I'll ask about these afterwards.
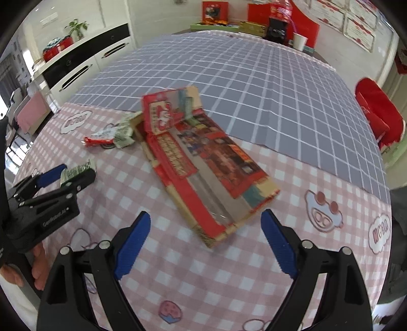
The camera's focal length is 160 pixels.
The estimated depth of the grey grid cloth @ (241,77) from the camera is 28.0 centimeters.
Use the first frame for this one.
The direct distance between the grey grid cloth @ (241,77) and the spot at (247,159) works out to 22.6 centimeters.
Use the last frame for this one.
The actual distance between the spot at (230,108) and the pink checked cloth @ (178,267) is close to 21.8 centimeters.
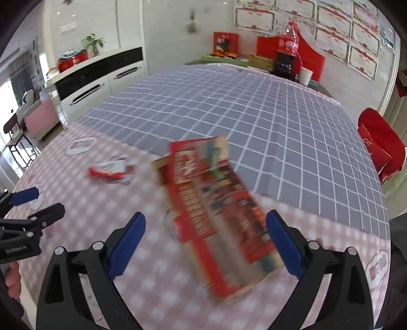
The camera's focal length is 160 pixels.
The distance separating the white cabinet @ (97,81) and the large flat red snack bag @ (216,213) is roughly 128.5 centimeters.
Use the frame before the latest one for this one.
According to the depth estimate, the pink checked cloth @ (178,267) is 12.1 centimeters from the camera.
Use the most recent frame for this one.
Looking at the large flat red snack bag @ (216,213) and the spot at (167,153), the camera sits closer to the large flat red snack bag @ (216,213).
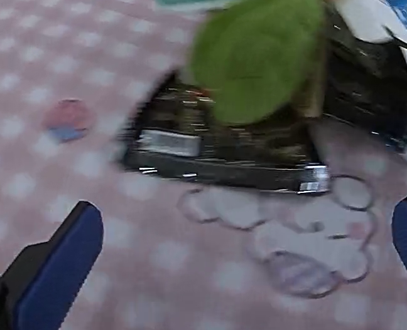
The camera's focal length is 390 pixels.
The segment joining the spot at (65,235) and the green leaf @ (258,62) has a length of 9.2 centimeters.
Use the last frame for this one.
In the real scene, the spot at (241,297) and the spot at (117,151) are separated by 8.3 centimeters, point to point.
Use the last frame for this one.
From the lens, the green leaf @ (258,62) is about 14.0 centimeters away.
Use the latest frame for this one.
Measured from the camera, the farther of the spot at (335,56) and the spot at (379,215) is the spot at (335,56).
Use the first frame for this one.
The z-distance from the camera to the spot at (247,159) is 15.5 centimeters.
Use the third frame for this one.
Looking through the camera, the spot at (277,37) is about 14.0 centimeters away.
